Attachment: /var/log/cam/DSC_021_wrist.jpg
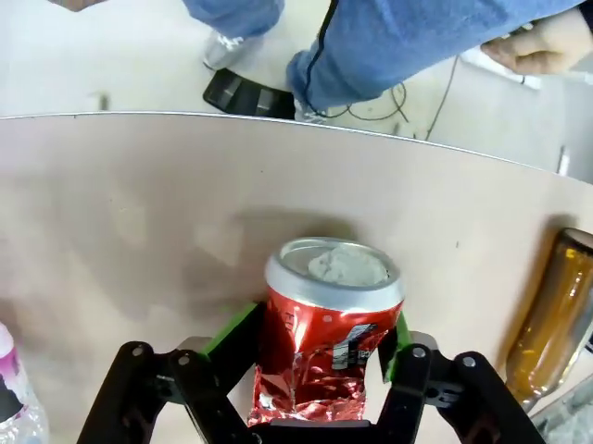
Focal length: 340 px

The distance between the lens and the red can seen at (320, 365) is 10.4 cm.
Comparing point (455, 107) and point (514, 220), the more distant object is point (455, 107).
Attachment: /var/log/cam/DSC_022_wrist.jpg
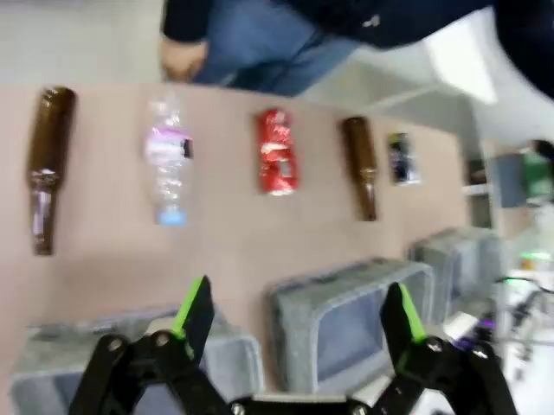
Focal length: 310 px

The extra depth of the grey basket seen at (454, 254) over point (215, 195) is 12.6 cm.
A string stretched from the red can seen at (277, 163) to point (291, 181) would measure 3.2 cm.
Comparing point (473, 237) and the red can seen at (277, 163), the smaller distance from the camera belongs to the red can seen at (277, 163).
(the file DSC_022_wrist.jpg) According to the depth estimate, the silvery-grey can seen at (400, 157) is 62.4 cm from the camera.
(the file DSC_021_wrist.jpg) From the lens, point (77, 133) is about 9.9 cm away.
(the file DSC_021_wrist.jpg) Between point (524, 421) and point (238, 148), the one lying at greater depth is point (238, 148).
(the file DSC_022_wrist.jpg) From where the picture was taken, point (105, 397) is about 6.7 cm away.
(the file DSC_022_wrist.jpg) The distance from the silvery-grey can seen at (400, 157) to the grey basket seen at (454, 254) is 23.2 cm.
